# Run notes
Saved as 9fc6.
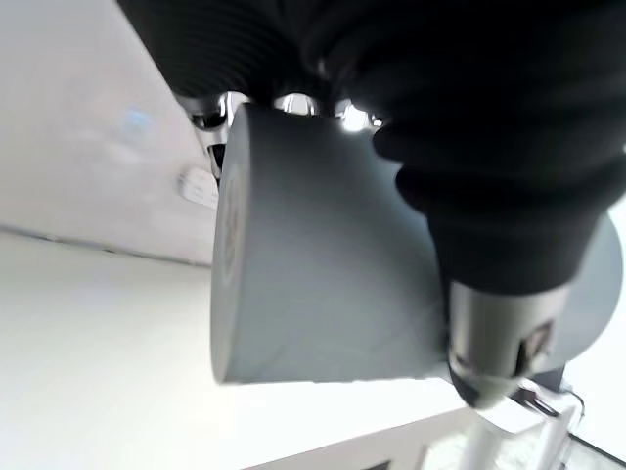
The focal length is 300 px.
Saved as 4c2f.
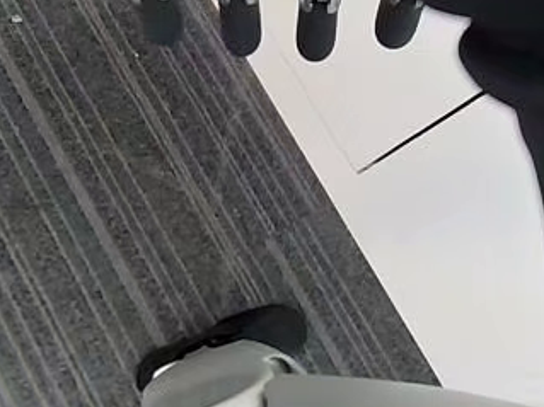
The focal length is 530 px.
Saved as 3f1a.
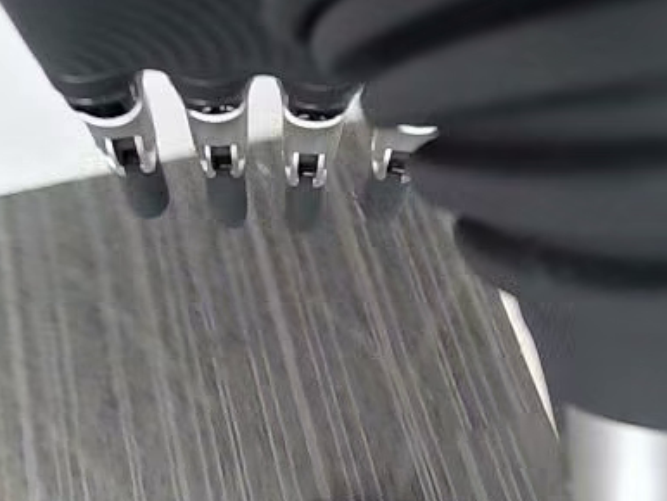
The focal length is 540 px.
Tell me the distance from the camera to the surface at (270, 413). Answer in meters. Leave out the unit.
0.617
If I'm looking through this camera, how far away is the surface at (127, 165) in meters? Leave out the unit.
0.148
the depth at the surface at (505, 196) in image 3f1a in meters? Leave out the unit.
0.059
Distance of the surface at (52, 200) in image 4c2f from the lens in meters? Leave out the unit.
0.644
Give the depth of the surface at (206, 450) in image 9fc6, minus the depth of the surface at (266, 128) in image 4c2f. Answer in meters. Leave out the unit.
-0.496
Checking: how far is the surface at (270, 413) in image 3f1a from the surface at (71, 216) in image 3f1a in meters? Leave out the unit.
0.366
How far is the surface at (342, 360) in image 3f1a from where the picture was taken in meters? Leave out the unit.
0.644
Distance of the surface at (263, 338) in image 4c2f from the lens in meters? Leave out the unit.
0.639
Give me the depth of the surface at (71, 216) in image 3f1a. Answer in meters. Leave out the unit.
0.700
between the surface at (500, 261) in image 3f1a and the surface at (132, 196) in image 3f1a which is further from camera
surface at (132, 196) in image 3f1a
